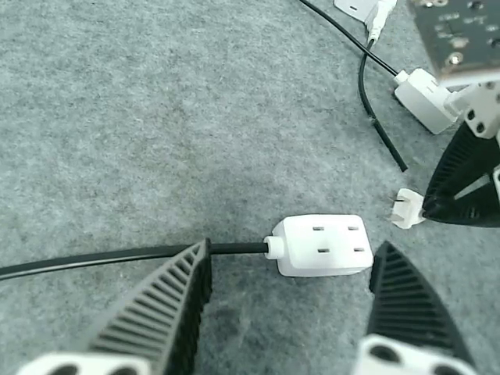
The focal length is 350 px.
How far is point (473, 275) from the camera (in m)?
0.225
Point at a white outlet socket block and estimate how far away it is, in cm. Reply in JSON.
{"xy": [309, 245], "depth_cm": 17.7}
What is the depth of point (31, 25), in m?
0.211
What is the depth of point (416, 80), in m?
0.272
